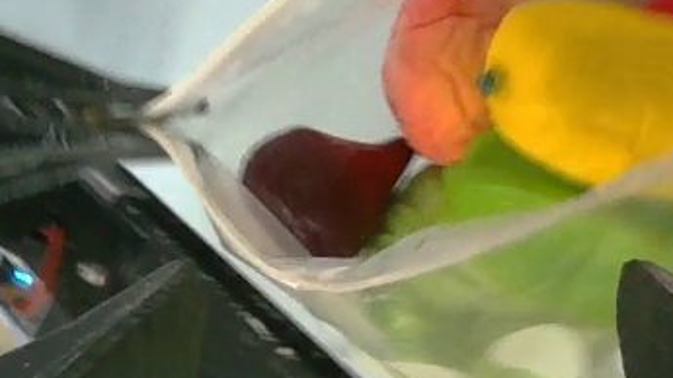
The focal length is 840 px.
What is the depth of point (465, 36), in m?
0.258
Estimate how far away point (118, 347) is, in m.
0.102
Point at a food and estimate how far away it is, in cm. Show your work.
Pixel: (322, 178)
Endpoints: (245, 184), (388, 201)
Apparent size = √((388 − 245)² + (201 − 184)²) = 144 px
Actual size ≈ 4.7 cm
Depth = focal length × actual size ÷ apparent size = 840 × 4.7 ÷ 144 = 27.4 cm
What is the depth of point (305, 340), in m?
0.460
